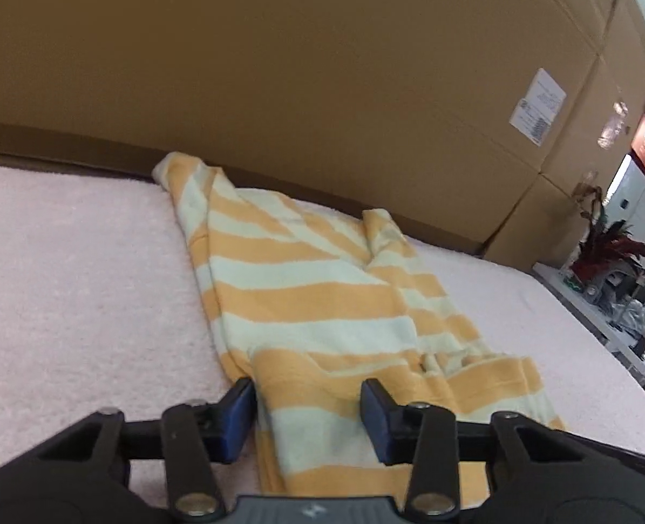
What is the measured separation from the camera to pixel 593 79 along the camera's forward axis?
18.10 inches

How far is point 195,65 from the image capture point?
1.018 feet

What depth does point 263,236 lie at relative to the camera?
11.07 inches

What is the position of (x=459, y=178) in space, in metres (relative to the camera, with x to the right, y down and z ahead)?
(0.172, -0.107, 0.485)

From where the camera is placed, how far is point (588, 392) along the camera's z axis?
315 mm

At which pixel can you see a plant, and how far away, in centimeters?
(612,249), 58.4 centimeters

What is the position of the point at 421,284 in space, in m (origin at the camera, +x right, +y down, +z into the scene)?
(0.081, 0.018, 0.324)

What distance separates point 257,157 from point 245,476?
1.040 feet

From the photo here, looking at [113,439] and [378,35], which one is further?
[378,35]

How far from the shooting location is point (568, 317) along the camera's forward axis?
0.494 meters

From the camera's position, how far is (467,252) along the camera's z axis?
58.2 centimetres

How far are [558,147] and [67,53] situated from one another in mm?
618

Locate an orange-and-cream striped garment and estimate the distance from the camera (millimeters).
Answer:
(321, 303), 237 millimeters

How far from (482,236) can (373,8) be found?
36.9 cm

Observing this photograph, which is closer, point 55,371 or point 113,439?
point 113,439

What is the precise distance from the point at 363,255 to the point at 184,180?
6.44 inches

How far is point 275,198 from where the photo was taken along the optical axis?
0.342 m

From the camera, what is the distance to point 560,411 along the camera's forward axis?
265 mm
